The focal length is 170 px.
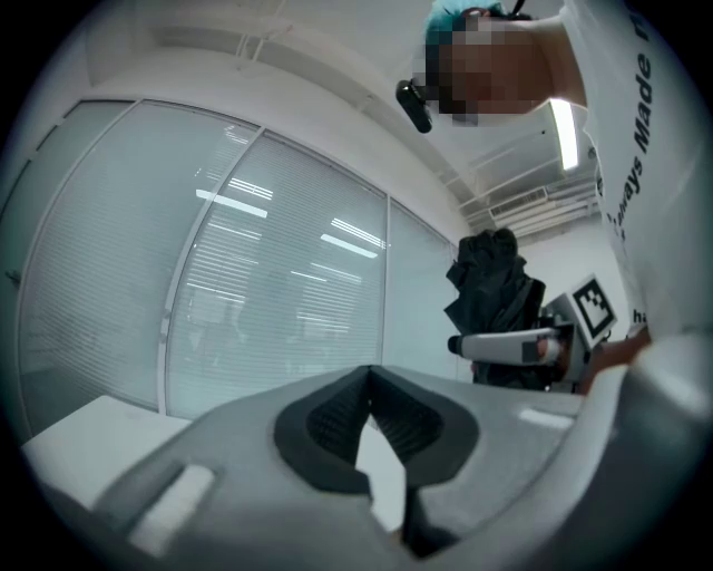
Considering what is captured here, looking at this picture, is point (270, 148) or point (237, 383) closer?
point (237, 383)

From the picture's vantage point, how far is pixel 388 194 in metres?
1.680

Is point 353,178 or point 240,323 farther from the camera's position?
point 353,178

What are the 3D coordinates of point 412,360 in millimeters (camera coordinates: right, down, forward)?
(507, 706, 1437)

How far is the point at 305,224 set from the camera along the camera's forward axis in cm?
105.2

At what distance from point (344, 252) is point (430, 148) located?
2616 millimetres

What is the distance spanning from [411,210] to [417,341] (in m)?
1.497

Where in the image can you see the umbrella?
[495,283]

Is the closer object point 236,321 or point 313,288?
point 236,321

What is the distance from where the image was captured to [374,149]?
5.792 ft

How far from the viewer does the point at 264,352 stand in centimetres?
76.9

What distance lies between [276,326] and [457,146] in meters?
3.423

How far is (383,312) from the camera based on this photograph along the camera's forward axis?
1317mm

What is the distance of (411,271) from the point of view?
65.00 inches

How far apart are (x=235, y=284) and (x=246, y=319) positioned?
18.6 centimetres

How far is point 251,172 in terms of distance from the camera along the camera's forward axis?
2.897 feet

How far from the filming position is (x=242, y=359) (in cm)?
69.6

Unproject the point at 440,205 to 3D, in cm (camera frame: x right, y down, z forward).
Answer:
(139.0, -132.6, 251.2)
